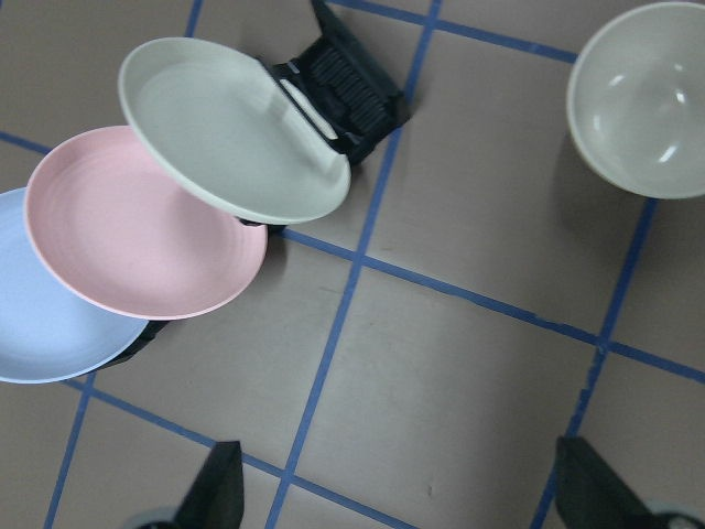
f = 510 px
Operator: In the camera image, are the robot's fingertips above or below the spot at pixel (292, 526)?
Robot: above
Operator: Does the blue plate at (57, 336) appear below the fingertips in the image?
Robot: no
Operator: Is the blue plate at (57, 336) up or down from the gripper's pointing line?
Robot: down
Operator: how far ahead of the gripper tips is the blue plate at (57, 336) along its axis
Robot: 12.7 inches
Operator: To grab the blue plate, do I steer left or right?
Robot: left
